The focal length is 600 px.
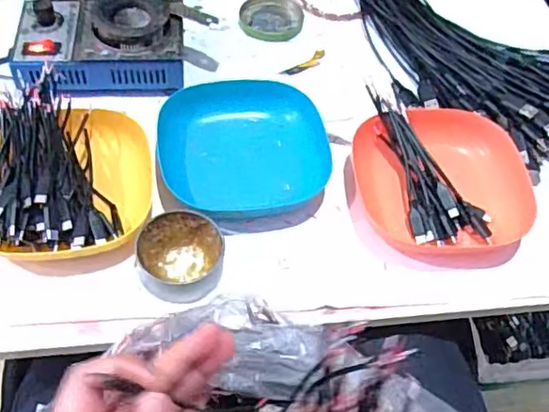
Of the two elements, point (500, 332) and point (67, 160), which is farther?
point (500, 332)

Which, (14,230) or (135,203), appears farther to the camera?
(135,203)

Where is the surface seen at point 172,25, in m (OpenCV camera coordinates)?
(-0.093, -0.163, 0.541)

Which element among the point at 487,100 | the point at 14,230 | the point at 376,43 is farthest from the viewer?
the point at 376,43

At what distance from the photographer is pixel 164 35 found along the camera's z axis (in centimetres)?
54.0

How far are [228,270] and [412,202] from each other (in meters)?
0.159

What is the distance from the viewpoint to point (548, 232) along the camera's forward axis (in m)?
0.493

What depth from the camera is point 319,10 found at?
2.121 ft

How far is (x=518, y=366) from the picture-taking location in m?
0.745

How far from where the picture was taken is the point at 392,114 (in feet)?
1.669

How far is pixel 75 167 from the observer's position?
45.7 centimetres

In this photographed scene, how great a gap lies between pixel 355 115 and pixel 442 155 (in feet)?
0.304

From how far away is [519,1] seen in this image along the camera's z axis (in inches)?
26.83

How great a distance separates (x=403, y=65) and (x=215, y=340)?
380mm

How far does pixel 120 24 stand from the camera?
532 millimetres

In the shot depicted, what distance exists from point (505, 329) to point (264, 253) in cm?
55.1

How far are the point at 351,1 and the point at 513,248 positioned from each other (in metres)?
0.324

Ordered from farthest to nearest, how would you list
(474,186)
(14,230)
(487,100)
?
(487,100), (474,186), (14,230)

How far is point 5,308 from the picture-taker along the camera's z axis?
42.5 cm

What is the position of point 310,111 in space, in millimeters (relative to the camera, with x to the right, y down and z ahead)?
(31, -81, 515)

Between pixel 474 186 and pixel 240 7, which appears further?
pixel 240 7

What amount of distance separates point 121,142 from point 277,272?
0.585 ft

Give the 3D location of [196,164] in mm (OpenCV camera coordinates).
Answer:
(-65, -35, 500)
